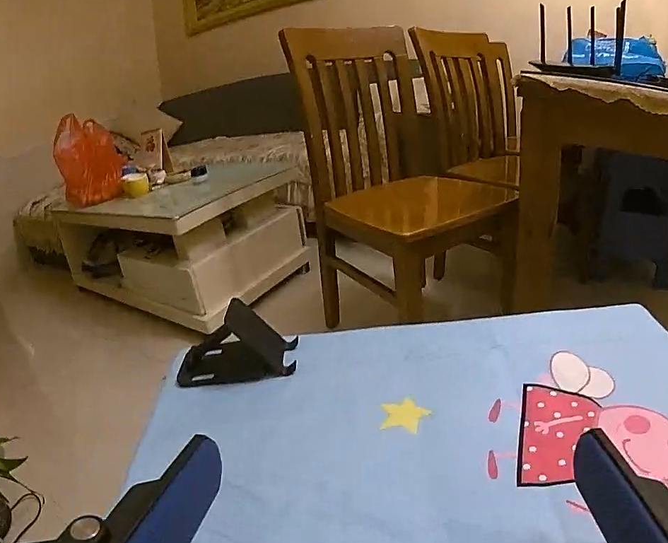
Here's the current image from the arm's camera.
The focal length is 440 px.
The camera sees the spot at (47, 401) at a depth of 125.4 centimetres.
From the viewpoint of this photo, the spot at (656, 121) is 67.9 centimetres away.
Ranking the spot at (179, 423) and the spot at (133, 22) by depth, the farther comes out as the spot at (133, 22).
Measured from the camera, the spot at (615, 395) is 36.8 centimetres away.
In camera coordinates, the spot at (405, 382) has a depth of 44.7 centimetres.
